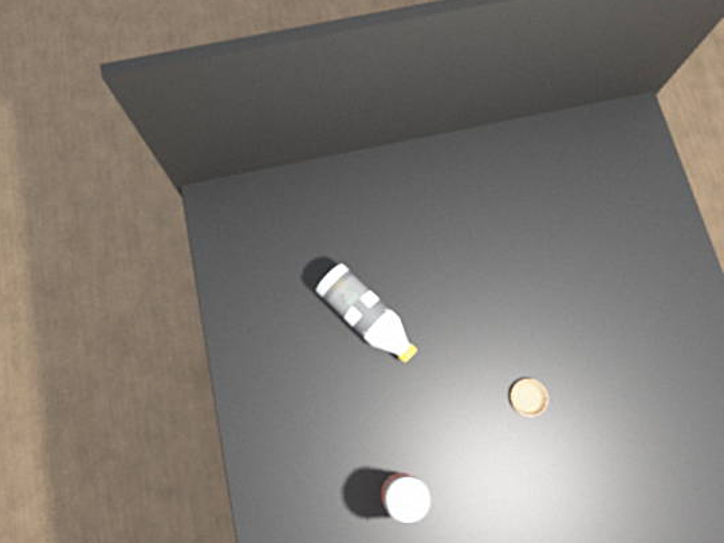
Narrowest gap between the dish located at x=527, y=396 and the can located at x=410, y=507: 20 cm
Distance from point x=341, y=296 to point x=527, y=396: 35 cm
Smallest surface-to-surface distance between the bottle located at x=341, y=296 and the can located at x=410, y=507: 17 cm
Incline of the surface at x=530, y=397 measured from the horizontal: 0 deg
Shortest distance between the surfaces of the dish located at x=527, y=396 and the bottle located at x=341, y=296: 17 cm
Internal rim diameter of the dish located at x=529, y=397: 6 cm
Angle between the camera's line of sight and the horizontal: 76 deg
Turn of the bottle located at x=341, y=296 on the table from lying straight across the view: 44 deg
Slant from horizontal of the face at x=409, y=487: 1 deg
